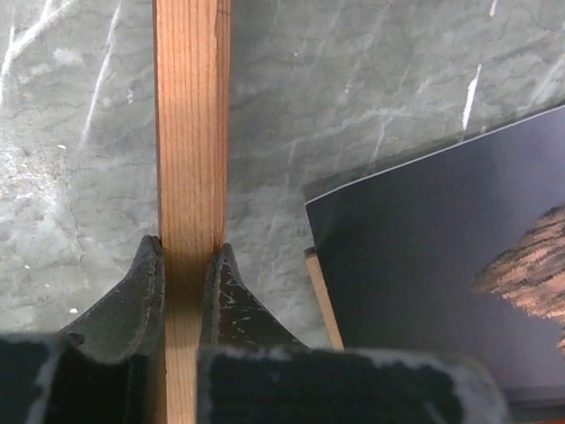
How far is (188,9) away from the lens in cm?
10.7

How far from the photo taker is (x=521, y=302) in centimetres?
23.2

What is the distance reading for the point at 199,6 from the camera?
107mm

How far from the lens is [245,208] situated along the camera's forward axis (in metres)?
0.186

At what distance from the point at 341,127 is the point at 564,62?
3.45 inches

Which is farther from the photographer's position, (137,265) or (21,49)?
(21,49)

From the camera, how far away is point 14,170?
0.518 ft

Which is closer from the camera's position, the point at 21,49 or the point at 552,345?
the point at 21,49

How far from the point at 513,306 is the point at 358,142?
11.0 cm

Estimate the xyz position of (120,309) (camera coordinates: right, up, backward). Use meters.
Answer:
(-0.030, -0.018, -0.088)

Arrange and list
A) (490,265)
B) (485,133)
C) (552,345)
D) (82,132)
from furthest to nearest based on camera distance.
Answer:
(552,345), (490,265), (485,133), (82,132)

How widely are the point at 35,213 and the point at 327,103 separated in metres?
0.113

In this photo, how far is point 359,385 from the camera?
33 mm

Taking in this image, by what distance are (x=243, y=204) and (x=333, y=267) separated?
0.153ft

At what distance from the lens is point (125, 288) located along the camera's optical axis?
99 mm

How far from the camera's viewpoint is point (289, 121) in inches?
6.91

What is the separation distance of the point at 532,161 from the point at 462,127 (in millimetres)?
33

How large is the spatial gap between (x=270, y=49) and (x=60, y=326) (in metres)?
0.135

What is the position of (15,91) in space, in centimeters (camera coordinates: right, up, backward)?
(-8.7, 3.9, -14.7)

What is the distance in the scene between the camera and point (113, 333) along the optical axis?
7.7 centimetres

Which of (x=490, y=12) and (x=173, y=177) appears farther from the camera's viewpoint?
(x=490, y=12)

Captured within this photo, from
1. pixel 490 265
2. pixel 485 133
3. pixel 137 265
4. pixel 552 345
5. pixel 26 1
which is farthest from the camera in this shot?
pixel 552 345

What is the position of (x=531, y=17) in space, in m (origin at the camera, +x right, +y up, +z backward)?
(0.088, 0.069, -0.182)
